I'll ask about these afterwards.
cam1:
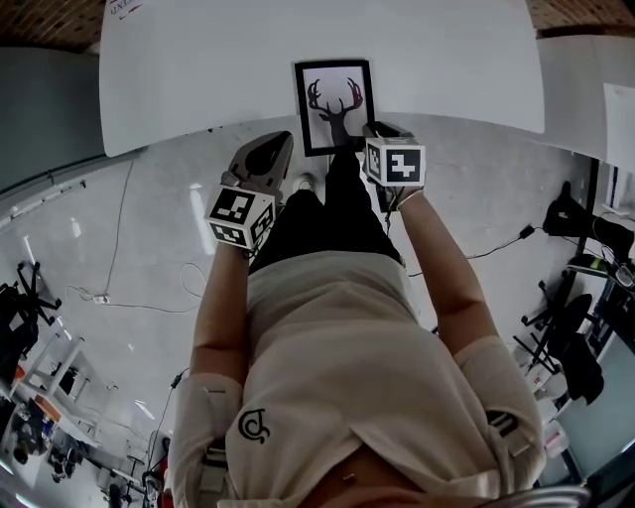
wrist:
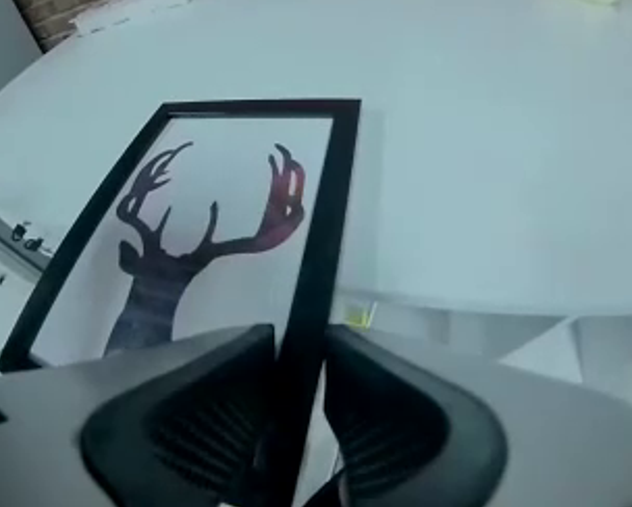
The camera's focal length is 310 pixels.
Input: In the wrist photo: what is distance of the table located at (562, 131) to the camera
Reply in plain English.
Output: The table located at (562, 131) lies at roughly 6.8 inches from the camera.
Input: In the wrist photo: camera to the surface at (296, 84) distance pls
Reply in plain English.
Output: In camera coordinates, the surface at (296, 84) has a depth of 9.1 inches.
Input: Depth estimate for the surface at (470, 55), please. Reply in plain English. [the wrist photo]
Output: The z-distance from the camera to the surface at (470, 55) is 8.9 inches.
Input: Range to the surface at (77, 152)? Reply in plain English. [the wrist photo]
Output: In camera coordinates, the surface at (77, 152) has a depth of 8.7 inches.
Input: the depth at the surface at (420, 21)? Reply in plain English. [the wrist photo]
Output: Measured from the camera, the surface at (420, 21) is 10.5 inches away.
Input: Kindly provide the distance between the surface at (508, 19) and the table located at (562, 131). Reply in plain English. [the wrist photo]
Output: Taking depth into account, the surface at (508, 19) and the table located at (562, 131) are 7.9 inches apart.
